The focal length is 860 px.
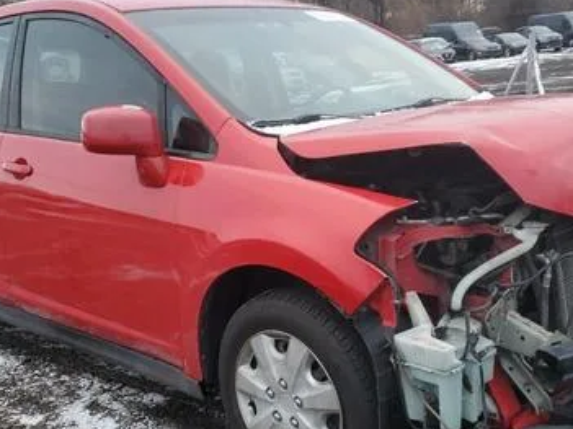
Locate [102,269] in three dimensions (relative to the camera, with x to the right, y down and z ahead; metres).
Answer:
(-0.79, 0.24, 3.66)

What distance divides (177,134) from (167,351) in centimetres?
88

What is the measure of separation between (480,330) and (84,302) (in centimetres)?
190

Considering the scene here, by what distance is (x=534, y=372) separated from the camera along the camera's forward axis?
2.77m

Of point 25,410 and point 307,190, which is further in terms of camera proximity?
point 25,410

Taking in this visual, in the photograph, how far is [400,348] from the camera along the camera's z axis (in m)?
2.62

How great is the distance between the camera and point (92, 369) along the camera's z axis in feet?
15.0

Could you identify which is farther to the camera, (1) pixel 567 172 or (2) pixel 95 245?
(2) pixel 95 245

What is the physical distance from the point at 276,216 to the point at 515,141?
2.68 feet

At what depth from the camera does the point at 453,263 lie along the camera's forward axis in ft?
9.40

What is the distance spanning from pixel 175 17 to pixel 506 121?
5.46 feet

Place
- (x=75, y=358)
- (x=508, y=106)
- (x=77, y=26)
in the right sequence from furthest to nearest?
(x=75, y=358) → (x=77, y=26) → (x=508, y=106)

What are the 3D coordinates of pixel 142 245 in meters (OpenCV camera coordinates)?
(-0.57, 0.12, 3.42)

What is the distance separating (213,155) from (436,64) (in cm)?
172

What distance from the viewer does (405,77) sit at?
406 centimetres

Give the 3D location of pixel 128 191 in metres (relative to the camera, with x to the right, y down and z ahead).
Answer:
(-0.64, -0.09, 3.47)

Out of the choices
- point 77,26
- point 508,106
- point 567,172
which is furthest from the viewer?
point 77,26

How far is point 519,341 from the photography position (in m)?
2.72

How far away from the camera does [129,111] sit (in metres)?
3.16

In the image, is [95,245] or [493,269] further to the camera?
[95,245]

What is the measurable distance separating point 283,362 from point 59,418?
1492 millimetres

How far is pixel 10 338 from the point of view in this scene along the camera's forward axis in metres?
5.22

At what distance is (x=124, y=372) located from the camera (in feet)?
14.6
